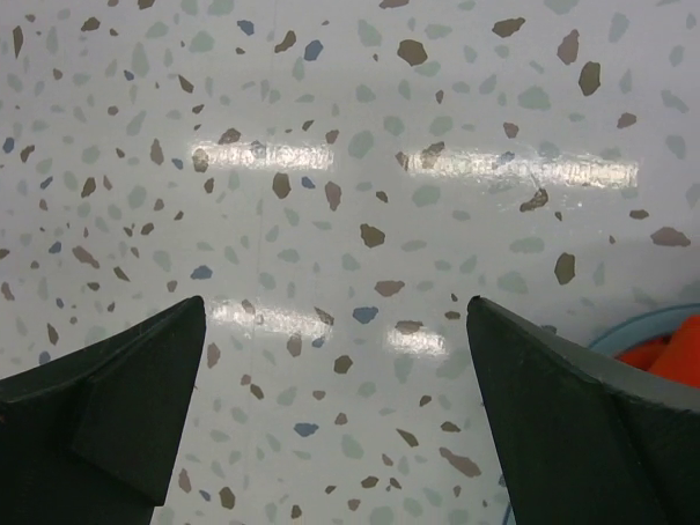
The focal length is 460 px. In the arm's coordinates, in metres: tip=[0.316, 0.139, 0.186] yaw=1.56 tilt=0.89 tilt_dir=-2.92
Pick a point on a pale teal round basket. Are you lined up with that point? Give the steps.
Pale teal round basket: pixel (657, 323)
Where the gripper would land if lowered vertically: (408, 274)
Offset right in the image ≈ 0.127 m
Offset up in the image ≈ -0.016 m
Image right, in the arm's axes = (cos(yaw), sin(yaw)) = (cos(1.56), sin(1.56)) = (0.011, 1.000)
Image up, in the arm's axes = (-sin(yaw), cos(yaw)) = (-1.000, 0.011)
Move = offset right × image right + offset up × image up = 0.127 × (0.011, 1.000) + (-0.016) × (-1.000, 0.011) = (0.017, 0.127) m
New position = tip + move = (0.316, 0.139) + (0.017, 0.127) = (0.333, 0.266) m
Distance to move = √(0.017² + 0.127²) = 0.128 m
Lined up (within 0.02 m)? 0.128 ≥ 0.02, so no
